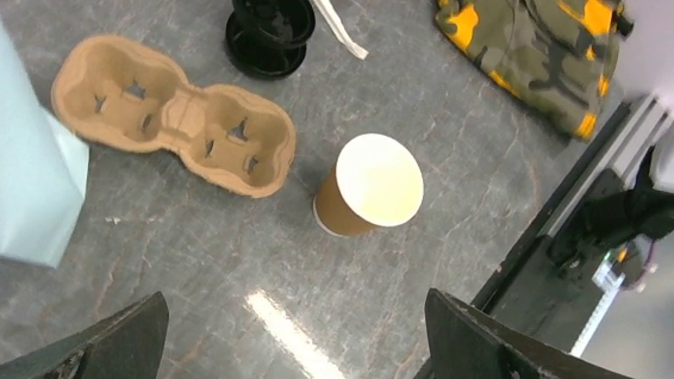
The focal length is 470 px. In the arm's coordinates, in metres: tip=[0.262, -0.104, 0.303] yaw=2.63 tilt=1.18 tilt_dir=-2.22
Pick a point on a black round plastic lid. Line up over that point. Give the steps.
Black round plastic lid: pixel (260, 61)
Spot straight below the gripper: (197, 351)
Error right in the picture ≈ 0.046 m
Error up in the picture ≈ 0.301 m
Picture right, in the arm's axes = (cos(yaw), sin(yaw)) = (cos(2.63), sin(2.63)) = (-0.872, 0.490)
Picture up, in the arm's axes = (-sin(yaw), cos(yaw)) = (-0.490, -0.872)
Move = error right × picture right + error up × picture up = 0.046 × (-0.872, 0.490) + 0.301 × (-0.490, -0.872) = (-0.188, -0.240) m
Target = tip + move = (0.262, -0.104) + (-0.188, -0.240) = (0.074, -0.344) m
Length of the move = √((-0.188)² + (-0.240)²) = 0.305 m
Lined up to begin with (within 0.02 m)? 0.305 ≥ 0.02, so no
